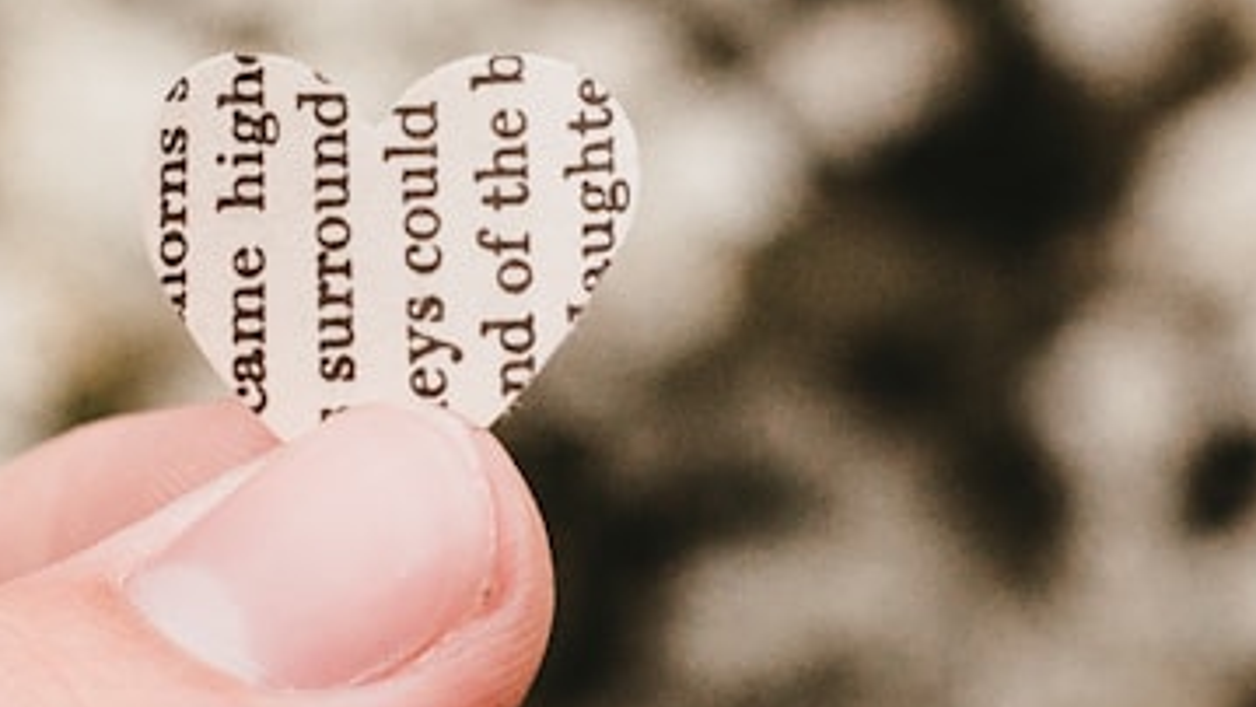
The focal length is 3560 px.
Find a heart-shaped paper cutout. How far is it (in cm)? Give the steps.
Position in the image: (386, 229)
Opposite edges: (155, 250), (638, 197)
Size in pixels = √((638 - 155)² + (250 - 197)²) = 486 px
Real size ≈ 2.2 cm
Depth = focal length × real size / size in pixels = 3560 × 2.2 / 486 = 16.1 cm
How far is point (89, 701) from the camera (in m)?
0.127
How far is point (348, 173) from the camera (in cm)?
15.8
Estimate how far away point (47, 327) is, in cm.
22.9
